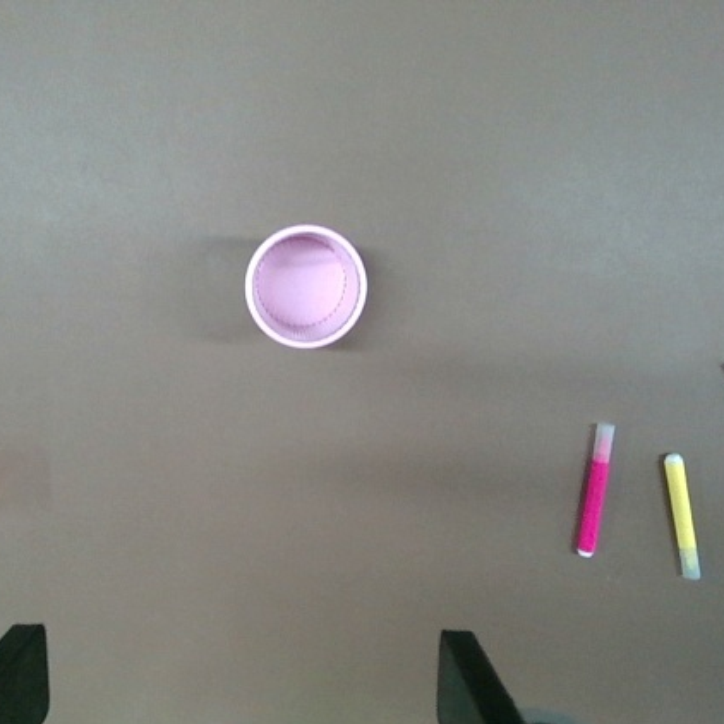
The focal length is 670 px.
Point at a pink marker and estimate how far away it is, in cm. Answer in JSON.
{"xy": [606, 429], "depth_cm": 61.6}
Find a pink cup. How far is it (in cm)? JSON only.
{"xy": [304, 275], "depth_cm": 57.2}
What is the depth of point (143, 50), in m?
0.536
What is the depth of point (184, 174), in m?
0.559
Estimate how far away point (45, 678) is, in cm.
16.1
